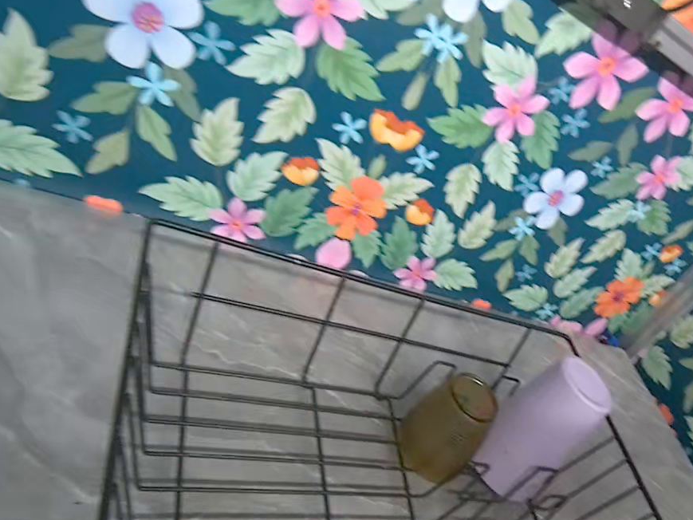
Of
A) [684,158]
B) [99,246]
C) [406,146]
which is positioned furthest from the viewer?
[684,158]

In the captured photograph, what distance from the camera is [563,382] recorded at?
17.35 inches

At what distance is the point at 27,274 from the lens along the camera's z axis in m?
0.49

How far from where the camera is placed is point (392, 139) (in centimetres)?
61.4

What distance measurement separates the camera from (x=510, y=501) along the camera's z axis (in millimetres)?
521

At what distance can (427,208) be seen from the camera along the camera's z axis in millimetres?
677

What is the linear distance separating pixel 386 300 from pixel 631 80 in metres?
0.38

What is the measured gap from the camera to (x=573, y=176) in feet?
2.23

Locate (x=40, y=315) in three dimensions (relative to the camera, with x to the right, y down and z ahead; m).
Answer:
(-0.239, 0.044, 0.467)

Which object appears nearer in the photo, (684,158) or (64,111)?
(64,111)

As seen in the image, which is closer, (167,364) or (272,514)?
(272,514)

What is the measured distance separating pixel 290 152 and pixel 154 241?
16.3 centimetres

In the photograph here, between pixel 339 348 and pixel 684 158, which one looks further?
pixel 684 158

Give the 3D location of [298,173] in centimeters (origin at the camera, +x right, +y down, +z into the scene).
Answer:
(-4.8, -8.7, 62.2)

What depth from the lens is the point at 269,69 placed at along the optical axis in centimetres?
55.1

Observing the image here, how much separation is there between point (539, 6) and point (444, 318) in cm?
35.8

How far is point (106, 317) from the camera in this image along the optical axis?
0.49 metres

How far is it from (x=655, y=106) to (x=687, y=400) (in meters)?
0.48

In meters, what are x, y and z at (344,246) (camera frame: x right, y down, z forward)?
(0.002, -0.013, 0.692)

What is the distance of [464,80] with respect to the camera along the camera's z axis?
58.2cm

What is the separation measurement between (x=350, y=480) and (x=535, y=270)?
0.45 metres

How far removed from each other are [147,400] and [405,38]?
391 millimetres

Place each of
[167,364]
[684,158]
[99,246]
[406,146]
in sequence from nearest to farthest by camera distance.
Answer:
[167,364] < [99,246] < [406,146] < [684,158]
